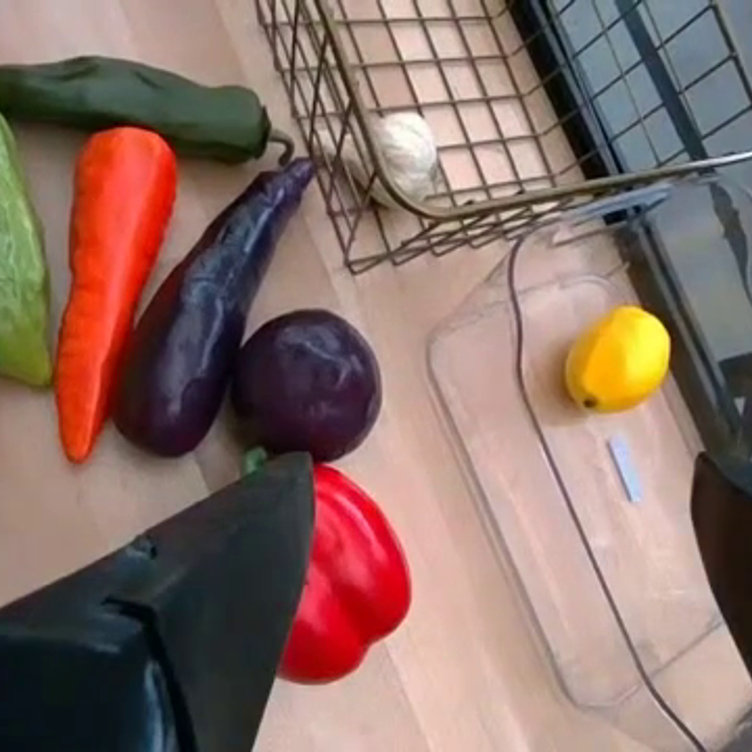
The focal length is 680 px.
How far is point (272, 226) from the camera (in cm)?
32.1
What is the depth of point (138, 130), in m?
0.292
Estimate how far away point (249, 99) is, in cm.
32.8
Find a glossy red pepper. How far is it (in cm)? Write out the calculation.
Position in the image: (333, 596)
Opposite edges: (338, 680), (368, 497)
Apparent span = √((368 - 338)² + (680 - 497)²) = 185 px
Real span ≈ 7.1 cm
Depth = focal length · real span / apparent span = 680 · 7.1 / 185 = 26.1 cm
